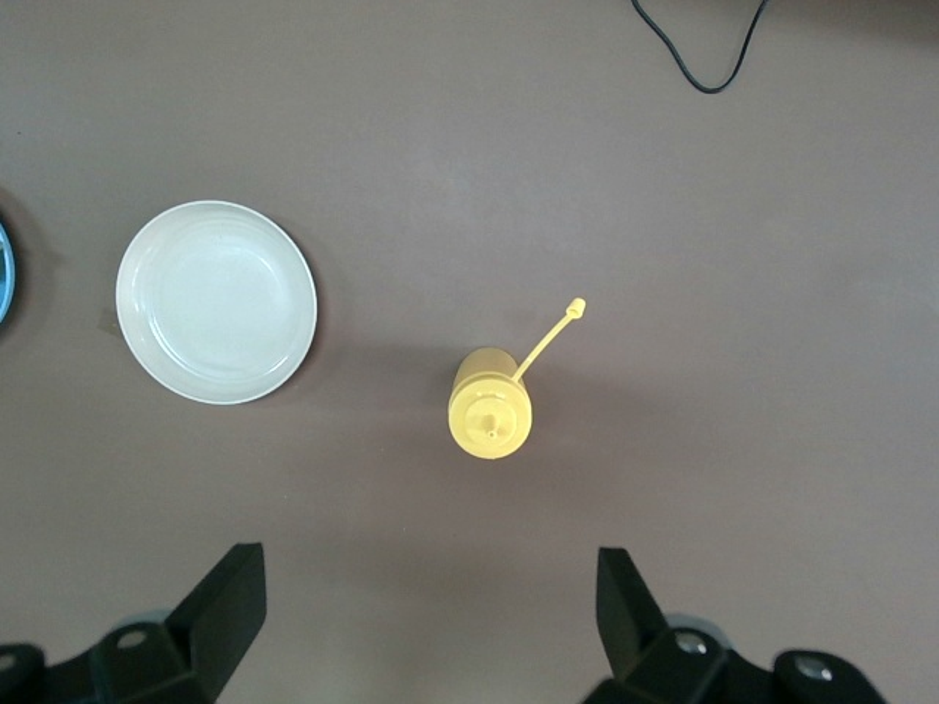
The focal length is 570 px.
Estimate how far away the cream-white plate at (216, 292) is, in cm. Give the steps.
Real size ≈ 19.9 cm
Edges: (216, 201), (216, 402)
Size in pixels = 402 - 201 = 201 px
Distance from the camera = focal length * real size / size in pixels = 570 * 19.9 / 201 = 56.4 cm
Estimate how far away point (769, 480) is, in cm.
59.4
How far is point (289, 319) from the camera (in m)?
0.57
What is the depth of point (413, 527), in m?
0.61
